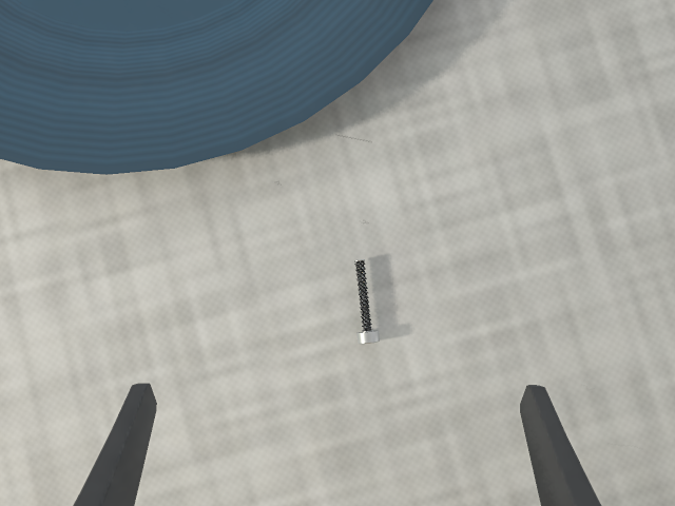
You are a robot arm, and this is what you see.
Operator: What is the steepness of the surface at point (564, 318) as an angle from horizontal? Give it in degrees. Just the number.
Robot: 0
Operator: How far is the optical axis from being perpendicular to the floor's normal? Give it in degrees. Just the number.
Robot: 85
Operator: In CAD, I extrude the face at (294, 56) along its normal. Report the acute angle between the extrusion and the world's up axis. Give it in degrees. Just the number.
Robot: 11
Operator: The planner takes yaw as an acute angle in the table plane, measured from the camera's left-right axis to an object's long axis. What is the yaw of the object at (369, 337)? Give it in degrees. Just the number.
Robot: 84
